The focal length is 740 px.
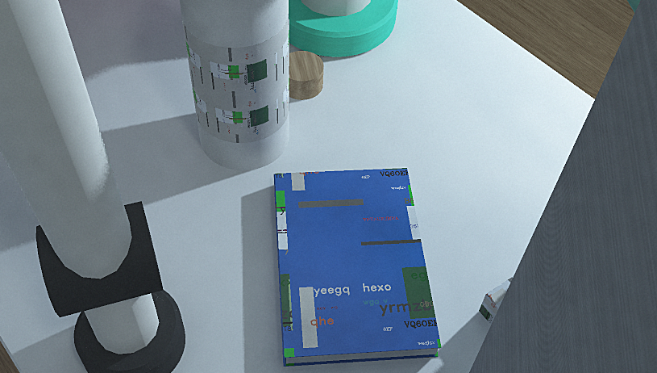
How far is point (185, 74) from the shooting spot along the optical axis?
0.786 metres

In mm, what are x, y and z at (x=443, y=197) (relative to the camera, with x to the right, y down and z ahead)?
(109, 10, 701)

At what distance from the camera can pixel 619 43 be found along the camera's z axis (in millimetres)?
2158

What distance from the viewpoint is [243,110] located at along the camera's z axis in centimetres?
64.5

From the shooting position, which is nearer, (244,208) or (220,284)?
(220,284)

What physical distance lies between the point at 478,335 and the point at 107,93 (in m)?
0.441

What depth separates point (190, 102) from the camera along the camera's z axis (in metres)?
0.763

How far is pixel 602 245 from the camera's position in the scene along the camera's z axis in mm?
273

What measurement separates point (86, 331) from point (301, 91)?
325mm

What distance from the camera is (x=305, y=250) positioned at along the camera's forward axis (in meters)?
0.638

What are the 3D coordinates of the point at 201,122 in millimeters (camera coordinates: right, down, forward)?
(-117, -59, 685)

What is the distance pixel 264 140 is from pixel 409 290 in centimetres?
19.3

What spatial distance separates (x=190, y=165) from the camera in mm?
712

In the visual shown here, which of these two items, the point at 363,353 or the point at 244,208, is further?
the point at 244,208

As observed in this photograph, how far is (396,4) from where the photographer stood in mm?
820

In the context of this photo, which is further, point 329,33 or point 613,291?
point 329,33

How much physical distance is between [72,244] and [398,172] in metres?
0.347

